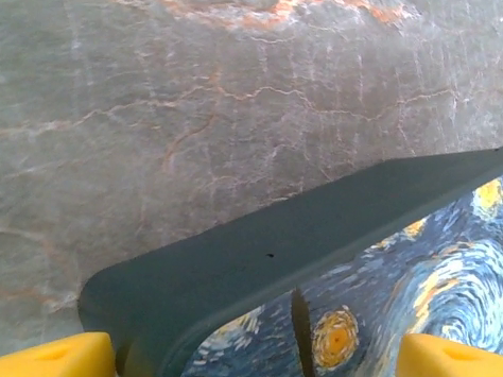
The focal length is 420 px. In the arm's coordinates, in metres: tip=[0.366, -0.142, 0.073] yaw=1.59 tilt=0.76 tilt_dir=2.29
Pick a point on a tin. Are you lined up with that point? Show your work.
Tin: at (265, 262)
Going straight down, the gripper lands at: (254, 353)
Offset right in the image ≈ 0.004 m
Offset up in the image ≈ 0.020 m
Image right, in the arm's axes = (cos(yaw), sin(yaw)) = (cos(1.59), sin(1.59)) = (-0.019, 1.000)
Image up, in the arm's axes = (-sin(yaw), cos(yaw)) = (-1.000, -0.019)
Move = offset right · image right + offset up · image up = 0.004 · (-0.019, 1.000) + 0.020 · (-1.000, -0.019) = (-0.020, 0.004) m
New position = tip + move = (0.366, -0.142) + (-0.020, 0.004) = (0.346, -0.138) m
Length of the move = √((-0.020)² + 0.004²) = 0.02040 m
Lined up (within 0.02 m)? 0.02040 ≥ 0.02, so no
